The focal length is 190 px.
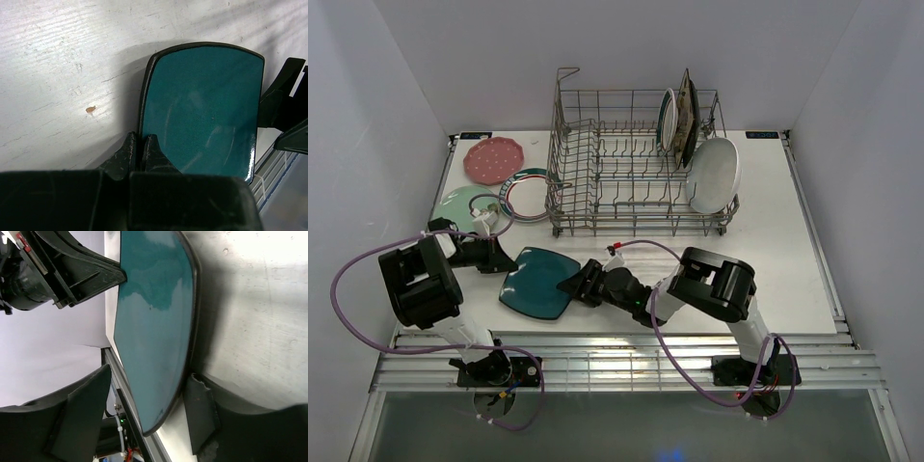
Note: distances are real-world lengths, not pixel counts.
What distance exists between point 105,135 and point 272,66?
0.284 meters

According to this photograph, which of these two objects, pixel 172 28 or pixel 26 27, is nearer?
pixel 26 27

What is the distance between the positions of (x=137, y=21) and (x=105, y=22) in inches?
1.05

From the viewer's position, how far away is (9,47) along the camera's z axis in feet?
0.328

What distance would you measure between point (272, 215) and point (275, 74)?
0.321 m

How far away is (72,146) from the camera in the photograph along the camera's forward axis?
12.9 cm

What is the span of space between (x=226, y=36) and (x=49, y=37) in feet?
0.593

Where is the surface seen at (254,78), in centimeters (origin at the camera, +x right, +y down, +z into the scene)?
(12.3, -4.6, 22.2)

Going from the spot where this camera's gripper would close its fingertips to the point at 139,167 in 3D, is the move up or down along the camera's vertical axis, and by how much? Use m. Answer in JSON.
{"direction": "down", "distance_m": 0.019}

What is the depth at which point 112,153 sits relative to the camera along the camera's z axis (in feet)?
0.488

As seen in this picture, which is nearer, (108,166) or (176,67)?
(108,166)

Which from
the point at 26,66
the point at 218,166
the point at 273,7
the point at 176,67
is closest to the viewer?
the point at 26,66

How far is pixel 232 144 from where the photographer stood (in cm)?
22.7

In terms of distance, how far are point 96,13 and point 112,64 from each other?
34 millimetres

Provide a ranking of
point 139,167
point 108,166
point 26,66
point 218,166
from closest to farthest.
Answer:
point 108,166, point 26,66, point 139,167, point 218,166

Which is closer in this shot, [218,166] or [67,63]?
[67,63]

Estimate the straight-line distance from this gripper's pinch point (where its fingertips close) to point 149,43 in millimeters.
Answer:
76

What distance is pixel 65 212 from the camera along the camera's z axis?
0.104 ft

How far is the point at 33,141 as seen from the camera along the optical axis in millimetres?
114

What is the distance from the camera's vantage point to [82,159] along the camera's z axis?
0.442 ft

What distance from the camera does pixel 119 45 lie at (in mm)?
137

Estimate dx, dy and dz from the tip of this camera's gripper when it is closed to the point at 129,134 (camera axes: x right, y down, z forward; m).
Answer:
(-0.010, -0.004, -0.008)

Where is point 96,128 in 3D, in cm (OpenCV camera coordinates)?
(-3.9, 0.8, 13.7)

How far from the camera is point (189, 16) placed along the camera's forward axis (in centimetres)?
17.2

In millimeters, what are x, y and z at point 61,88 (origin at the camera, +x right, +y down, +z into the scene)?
(-56, -18, 119)

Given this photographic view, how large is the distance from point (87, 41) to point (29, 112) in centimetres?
5.8

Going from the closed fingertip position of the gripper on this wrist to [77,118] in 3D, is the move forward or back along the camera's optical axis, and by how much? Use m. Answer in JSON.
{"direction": "back", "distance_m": 0.022}
